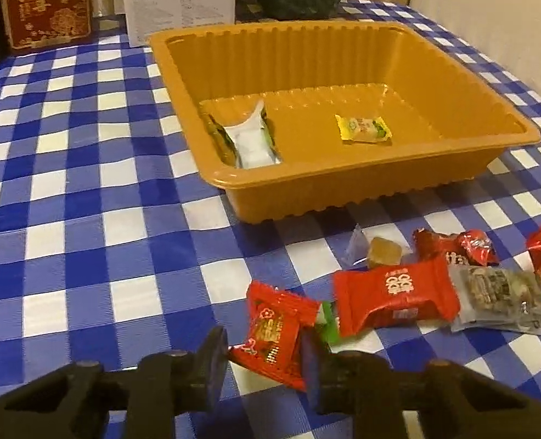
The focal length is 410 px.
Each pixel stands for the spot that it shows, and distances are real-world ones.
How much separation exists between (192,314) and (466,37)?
0.647m

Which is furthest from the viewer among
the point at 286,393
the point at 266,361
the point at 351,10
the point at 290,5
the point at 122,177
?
the point at 351,10

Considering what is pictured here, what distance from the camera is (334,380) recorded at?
0.310 feet

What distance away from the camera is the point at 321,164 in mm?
213

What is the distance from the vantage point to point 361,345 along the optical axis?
21.2 cm

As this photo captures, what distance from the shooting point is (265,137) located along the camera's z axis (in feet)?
0.942

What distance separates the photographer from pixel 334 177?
24.1 cm

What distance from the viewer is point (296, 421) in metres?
0.181

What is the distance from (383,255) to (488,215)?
0.121 m

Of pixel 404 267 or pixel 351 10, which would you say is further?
pixel 351 10

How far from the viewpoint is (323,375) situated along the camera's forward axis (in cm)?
9.7

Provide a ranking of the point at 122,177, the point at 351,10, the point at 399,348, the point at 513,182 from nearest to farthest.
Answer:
the point at 399,348 < the point at 122,177 < the point at 513,182 < the point at 351,10

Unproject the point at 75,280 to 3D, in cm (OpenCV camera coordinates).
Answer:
(-11.5, 3.5, 22.0)

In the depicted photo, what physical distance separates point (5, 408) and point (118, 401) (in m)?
0.030

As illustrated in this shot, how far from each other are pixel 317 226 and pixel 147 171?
13.0 cm

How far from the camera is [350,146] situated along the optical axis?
1.093ft

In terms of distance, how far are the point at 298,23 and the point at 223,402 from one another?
12.98 inches

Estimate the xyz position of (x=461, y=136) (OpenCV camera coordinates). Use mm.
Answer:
(176, -77, 342)

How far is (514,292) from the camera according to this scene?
217mm

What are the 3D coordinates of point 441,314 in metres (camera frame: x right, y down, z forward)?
(0.092, 0.050, 0.200)

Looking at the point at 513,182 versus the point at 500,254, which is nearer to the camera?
the point at 500,254

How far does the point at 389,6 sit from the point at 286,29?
1.375 ft
